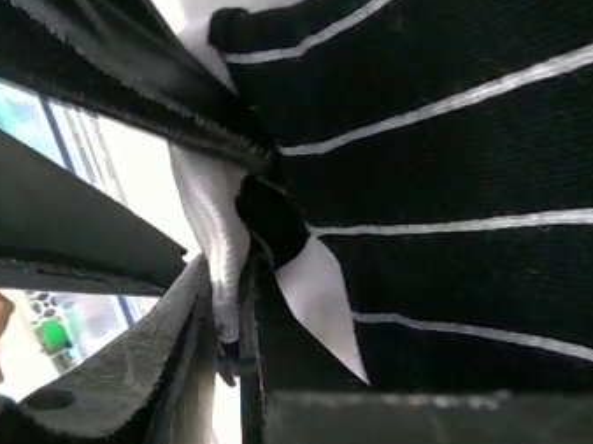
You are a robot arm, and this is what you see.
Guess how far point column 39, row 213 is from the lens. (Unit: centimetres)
13.4
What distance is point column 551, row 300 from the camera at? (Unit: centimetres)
8.8
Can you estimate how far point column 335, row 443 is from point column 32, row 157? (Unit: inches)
5.1
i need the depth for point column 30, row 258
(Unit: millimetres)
123
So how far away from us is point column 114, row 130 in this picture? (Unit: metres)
0.271
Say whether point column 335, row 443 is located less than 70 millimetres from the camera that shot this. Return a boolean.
True
